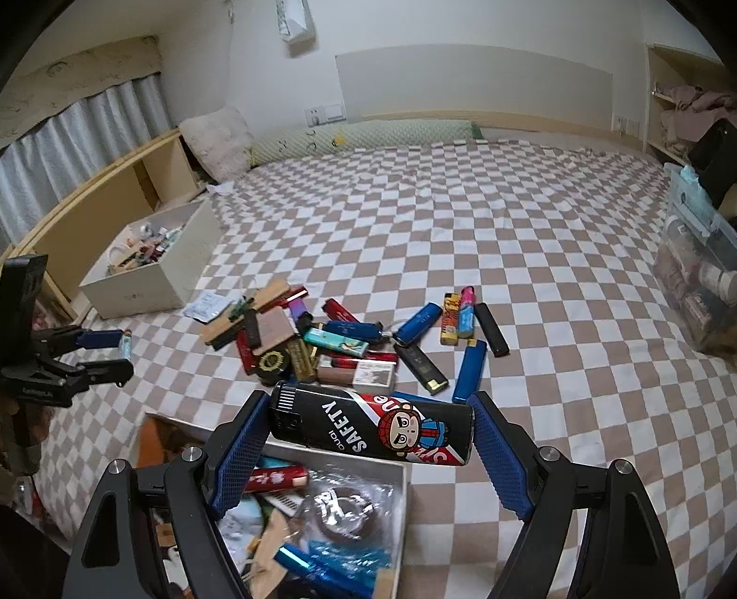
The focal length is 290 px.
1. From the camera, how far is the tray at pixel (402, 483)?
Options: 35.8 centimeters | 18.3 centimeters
18.3 centimeters
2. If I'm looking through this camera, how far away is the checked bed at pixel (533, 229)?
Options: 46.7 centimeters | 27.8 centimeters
46.7 centimeters
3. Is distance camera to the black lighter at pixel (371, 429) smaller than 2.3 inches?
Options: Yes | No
No
